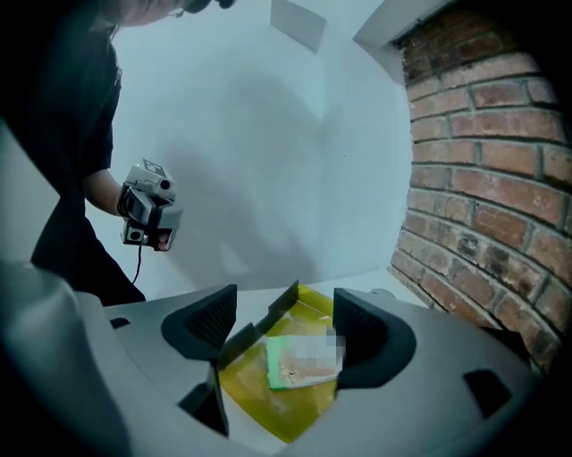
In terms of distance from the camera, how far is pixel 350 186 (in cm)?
28.4

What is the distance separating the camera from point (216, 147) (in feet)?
0.768

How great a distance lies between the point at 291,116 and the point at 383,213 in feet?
1.047

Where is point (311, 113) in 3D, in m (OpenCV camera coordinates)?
(0.054, -0.227, 0.227)

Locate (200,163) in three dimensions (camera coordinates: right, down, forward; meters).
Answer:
(-0.176, -0.127, 0.241)

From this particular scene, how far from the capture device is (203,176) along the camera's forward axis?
0.249 meters

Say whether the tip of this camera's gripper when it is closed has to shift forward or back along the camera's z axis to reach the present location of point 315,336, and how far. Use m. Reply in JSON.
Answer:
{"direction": "forward", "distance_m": 0.059}

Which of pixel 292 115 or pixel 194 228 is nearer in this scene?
pixel 292 115

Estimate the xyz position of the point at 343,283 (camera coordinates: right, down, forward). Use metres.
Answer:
(0.139, 0.139, 0.289)

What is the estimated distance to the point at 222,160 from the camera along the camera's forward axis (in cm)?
24.3

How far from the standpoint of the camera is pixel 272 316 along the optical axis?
0.185 metres

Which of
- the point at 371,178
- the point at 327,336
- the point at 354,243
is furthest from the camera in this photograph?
the point at 354,243

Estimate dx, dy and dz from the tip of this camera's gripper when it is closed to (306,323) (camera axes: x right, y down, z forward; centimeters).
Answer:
(4.2, 11.2, 8.7)

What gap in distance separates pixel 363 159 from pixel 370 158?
2.0cm

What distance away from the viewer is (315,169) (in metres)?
0.263

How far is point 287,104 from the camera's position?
21.7 cm

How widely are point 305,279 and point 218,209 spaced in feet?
0.905

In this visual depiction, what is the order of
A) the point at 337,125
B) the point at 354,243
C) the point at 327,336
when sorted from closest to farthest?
the point at 327,336
the point at 337,125
the point at 354,243

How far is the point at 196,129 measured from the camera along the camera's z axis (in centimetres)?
21.7

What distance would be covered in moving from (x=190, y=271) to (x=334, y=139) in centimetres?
48.3

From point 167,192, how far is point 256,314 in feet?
0.919

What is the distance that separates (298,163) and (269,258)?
224 millimetres

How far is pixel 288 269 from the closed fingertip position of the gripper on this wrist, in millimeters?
232

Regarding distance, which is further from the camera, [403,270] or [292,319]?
[403,270]

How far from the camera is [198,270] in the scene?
317 mm

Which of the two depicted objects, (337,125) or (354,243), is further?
(354,243)

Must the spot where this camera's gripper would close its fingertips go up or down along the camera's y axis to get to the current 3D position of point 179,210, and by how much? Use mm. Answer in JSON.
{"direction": "up", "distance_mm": 74}
